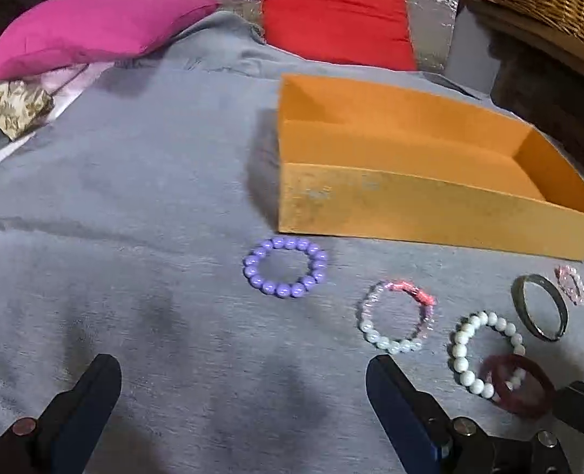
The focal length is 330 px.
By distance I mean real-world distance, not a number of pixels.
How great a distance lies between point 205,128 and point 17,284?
269mm

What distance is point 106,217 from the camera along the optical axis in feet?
0.821

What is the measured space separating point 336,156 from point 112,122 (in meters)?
0.300

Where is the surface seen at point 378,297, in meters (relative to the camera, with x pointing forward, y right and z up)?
(0.216, 0.059, -0.039)

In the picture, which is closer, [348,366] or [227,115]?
[348,366]

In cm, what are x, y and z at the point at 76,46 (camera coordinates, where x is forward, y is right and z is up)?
(35.1, -29.6, 29.2)

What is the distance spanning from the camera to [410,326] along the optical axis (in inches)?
7.92

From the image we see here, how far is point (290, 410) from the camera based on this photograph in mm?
160

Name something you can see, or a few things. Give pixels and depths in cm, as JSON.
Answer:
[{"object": "open orange cardboard box", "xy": [429, 210], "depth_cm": 23.1}]

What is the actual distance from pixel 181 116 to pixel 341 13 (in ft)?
1.953

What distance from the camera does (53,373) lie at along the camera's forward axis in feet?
0.496

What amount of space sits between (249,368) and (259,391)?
15 millimetres

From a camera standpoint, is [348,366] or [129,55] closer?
[348,366]

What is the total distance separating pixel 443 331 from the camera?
0.654 feet

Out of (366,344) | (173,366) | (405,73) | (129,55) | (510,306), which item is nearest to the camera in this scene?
(173,366)

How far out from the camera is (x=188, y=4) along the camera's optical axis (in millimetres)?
495

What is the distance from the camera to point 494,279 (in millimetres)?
235

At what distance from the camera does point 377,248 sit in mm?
248
